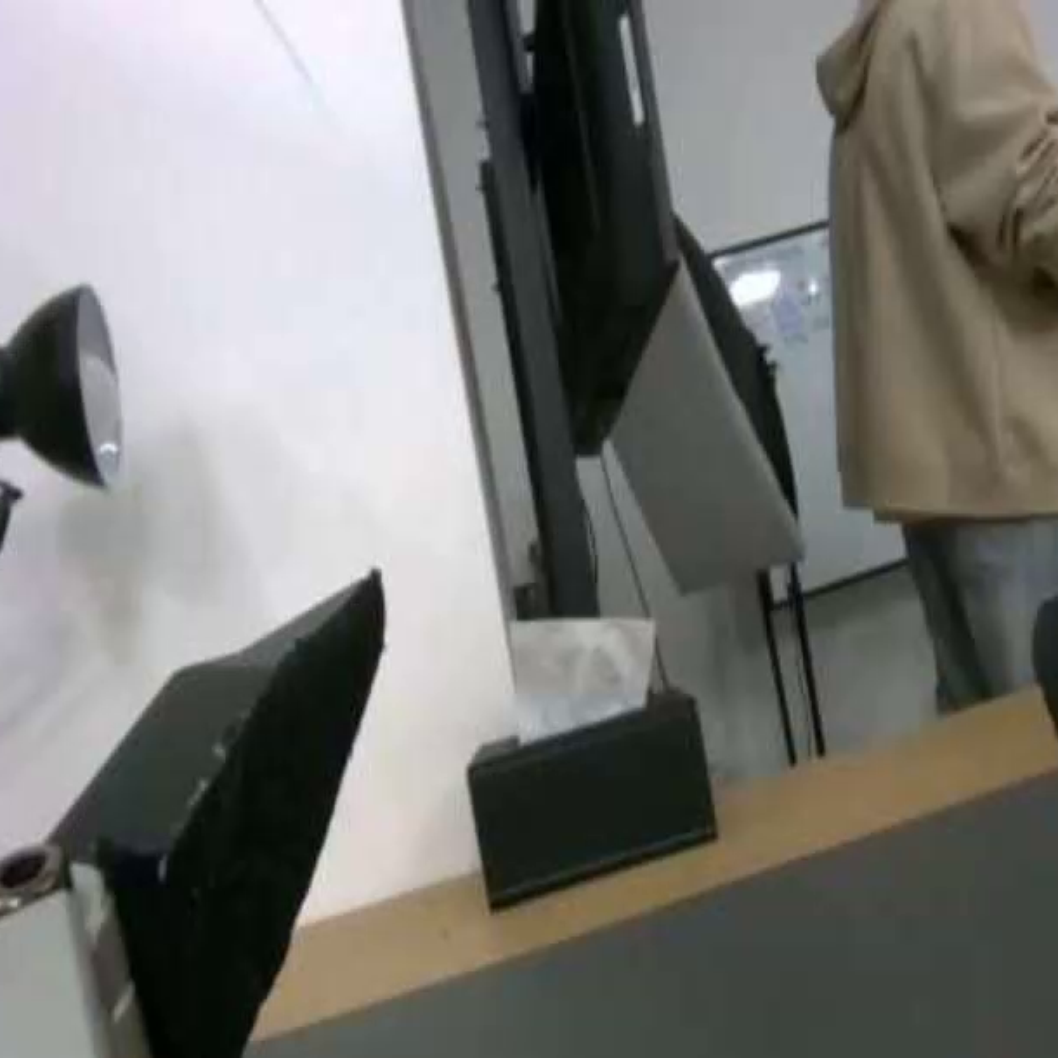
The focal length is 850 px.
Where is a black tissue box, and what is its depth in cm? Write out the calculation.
Position in the image: (599, 800)
Edge pixels: (478, 832), (706, 765)
Apparent span = sqrt((706 - 478)^2 + (832 - 765)^2) = 238 px
Actual span ≈ 19.4 cm
Distance = focal length * actual span / apparent span = 850 * 19.4 / 238 = 69.3 cm
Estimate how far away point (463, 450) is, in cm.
85.8
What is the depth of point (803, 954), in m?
0.463
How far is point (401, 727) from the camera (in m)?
0.849
